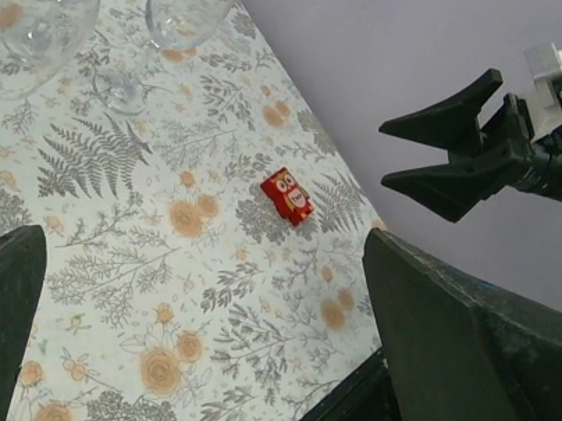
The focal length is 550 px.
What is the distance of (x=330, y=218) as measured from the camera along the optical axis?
780mm

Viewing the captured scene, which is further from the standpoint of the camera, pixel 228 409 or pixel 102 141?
pixel 102 141

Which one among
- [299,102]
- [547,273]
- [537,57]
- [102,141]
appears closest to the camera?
[537,57]

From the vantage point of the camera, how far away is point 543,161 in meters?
0.52

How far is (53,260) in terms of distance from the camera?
1.500 ft

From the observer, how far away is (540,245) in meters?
0.81

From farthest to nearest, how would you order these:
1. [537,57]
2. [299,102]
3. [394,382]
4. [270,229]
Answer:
[299,102]
[270,229]
[537,57]
[394,382]

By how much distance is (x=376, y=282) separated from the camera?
0.14 meters

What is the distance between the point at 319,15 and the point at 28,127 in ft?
1.88

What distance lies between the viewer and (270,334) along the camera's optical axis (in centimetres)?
59.5

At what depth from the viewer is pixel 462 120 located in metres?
0.57

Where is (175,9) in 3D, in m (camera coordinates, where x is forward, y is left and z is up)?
(0.511, 0.101, 0.196)

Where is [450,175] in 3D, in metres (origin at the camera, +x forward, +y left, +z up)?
(0.518, -0.152, 0.032)

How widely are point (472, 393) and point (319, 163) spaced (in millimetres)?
746

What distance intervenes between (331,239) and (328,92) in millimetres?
296

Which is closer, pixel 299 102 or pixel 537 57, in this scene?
pixel 537 57

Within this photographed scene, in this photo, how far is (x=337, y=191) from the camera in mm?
831

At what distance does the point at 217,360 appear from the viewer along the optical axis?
529 millimetres

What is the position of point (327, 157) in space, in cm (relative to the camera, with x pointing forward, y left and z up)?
(86.0, -7.1, 8.3)

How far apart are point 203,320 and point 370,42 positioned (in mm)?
547

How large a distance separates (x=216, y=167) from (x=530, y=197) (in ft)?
1.46

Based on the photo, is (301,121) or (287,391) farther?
(301,121)

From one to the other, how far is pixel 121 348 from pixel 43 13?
0.29 m
